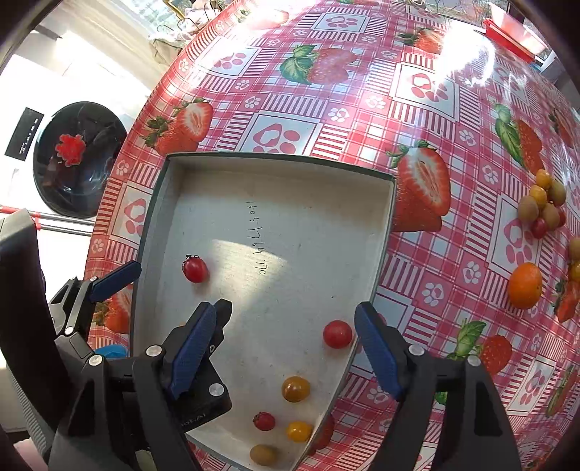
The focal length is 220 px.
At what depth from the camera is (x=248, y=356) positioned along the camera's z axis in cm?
17.7

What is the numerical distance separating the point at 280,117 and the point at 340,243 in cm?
14.0

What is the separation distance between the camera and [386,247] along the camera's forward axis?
0.416 ft

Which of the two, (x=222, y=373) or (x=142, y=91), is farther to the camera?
(x=142, y=91)

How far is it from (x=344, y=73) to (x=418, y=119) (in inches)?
3.71

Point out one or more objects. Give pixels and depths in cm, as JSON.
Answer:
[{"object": "round red tomato", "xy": [337, 334], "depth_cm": 14.2}, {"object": "amber tomato", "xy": [295, 388], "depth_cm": 14.7}]

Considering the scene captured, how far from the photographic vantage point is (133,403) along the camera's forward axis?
60 millimetres

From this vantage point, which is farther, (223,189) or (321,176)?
(223,189)

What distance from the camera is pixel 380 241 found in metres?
0.149

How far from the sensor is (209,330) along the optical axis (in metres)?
0.102

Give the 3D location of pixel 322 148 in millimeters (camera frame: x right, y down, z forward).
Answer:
(33, -87, 181)

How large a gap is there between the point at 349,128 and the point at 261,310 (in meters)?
0.177

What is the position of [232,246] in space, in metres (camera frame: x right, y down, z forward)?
(-0.045, -0.001, 0.190)

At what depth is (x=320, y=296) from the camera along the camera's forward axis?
0.539 ft

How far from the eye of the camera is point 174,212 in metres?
0.218

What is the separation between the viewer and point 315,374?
159 mm

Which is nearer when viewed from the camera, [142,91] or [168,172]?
[168,172]

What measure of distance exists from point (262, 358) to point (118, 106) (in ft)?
3.788
